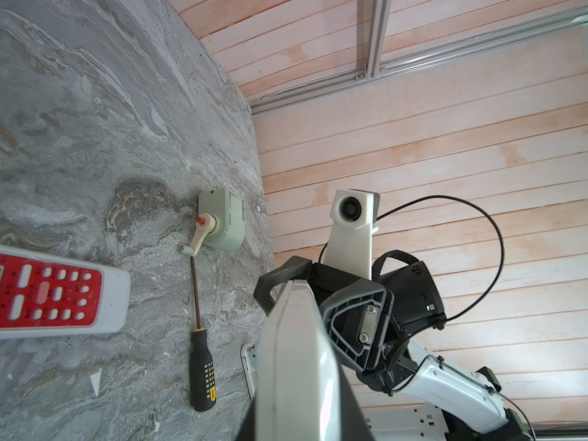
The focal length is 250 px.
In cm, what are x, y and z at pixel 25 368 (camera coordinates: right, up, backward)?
(-18.6, -9.6, -17.5)

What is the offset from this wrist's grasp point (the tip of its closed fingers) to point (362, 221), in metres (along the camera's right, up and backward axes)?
(0.059, 0.052, -0.127)

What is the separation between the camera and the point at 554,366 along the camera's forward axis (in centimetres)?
65.3

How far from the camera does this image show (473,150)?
709mm

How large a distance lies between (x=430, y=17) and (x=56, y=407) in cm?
88.7

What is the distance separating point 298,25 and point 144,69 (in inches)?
14.87

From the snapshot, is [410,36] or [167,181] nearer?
[167,181]

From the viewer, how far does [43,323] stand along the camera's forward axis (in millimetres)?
176

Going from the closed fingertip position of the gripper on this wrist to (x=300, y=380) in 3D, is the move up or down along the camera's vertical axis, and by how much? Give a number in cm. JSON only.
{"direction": "up", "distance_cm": 2.0}

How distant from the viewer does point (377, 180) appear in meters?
0.758

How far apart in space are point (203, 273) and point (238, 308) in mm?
126

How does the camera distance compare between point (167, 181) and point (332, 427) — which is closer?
point (332, 427)

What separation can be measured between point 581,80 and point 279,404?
1.078m

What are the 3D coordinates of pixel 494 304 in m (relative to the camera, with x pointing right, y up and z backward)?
(0.579, -0.227, -0.687)

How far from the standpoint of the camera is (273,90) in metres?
0.770

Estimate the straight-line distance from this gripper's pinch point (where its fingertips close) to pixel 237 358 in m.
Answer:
0.412

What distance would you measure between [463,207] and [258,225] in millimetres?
599

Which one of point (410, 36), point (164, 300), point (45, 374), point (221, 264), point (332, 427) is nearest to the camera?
point (332, 427)

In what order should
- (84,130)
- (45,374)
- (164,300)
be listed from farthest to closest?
1. (164,300)
2. (84,130)
3. (45,374)

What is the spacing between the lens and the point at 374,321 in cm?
19.4

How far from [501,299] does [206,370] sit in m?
0.799

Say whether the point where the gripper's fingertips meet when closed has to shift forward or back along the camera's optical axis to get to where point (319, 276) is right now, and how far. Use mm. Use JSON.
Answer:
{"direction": "forward", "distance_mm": 139}

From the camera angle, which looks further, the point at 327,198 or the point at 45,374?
the point at 327,198

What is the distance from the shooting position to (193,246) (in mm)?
362

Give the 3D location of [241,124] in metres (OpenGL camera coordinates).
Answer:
(-0.137, 0.236, -0.668)

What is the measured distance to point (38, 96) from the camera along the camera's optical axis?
0.216 m

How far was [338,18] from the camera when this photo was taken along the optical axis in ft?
1.862
